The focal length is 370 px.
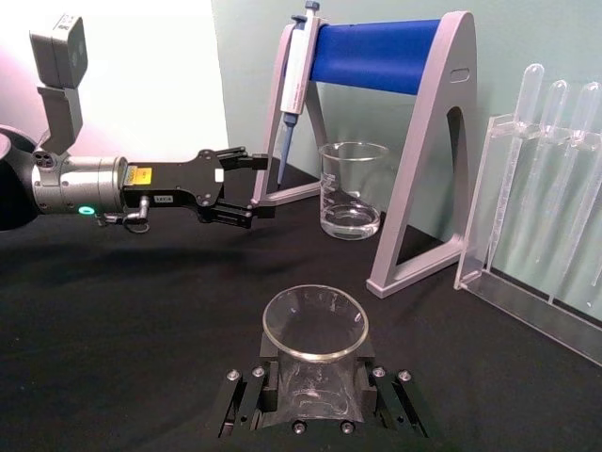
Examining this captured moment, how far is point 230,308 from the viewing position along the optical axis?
1.273 ft

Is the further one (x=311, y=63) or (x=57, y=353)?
(x=311, y=63)

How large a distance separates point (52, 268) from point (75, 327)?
13.7 cm

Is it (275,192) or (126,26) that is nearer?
(275,192)

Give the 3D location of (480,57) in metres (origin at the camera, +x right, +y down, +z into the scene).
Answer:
(0.197, -0.183, 0.398)

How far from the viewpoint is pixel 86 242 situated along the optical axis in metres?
0.517

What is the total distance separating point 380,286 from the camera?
0.400 metres

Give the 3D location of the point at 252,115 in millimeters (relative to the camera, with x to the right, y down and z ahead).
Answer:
(-114, -273, 911)

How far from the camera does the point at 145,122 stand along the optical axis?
3.106 feet

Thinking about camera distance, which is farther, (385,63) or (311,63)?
(311,63)

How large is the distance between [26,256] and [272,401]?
0.496 metres

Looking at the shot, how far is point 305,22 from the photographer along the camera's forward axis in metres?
0.455

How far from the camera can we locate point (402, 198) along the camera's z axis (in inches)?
14.52

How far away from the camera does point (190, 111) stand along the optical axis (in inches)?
39.18

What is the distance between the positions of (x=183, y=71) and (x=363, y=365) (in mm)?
971

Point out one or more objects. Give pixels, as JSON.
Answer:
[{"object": "flask", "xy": [315, 325]}]

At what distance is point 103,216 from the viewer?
37.4cm

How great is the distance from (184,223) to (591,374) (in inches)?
19.94
